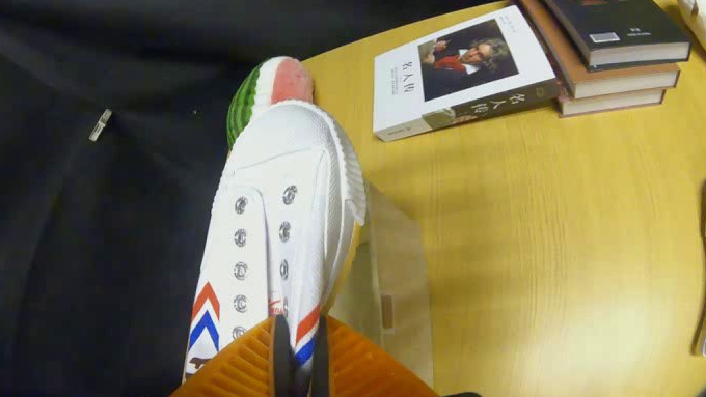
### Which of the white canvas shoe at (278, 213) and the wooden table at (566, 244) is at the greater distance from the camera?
The wooden table.

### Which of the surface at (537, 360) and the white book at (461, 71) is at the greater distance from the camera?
The white book at (461, 71).

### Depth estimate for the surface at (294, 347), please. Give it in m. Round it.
0.12 metres.

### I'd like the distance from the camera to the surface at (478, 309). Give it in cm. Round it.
36 centimetres.

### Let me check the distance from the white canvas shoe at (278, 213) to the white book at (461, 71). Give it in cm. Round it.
40 centimetres.

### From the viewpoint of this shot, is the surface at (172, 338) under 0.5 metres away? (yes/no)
No.

